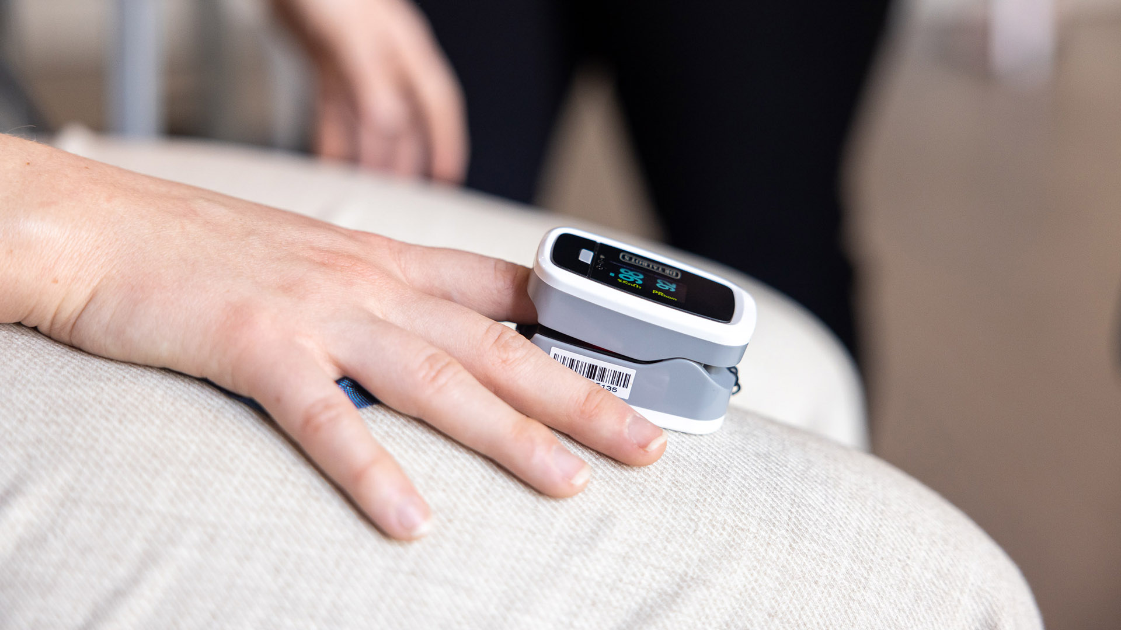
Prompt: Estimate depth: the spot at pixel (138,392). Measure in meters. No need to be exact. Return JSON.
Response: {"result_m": 0.23}

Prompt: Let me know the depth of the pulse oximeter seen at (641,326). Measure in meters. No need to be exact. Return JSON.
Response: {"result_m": 0.24}

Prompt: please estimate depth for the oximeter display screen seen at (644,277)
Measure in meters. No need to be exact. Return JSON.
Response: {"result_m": 0.25}

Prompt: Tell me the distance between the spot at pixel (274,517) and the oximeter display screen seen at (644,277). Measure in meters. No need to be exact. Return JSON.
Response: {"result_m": 0.10}

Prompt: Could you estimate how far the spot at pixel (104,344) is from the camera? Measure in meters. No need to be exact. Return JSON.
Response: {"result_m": 0.24}

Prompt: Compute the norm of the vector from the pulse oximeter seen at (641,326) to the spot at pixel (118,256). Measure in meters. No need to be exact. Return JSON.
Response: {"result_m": 0.13}

